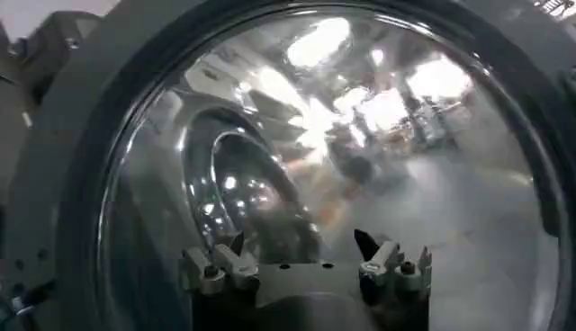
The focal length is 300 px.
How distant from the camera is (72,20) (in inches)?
18.61
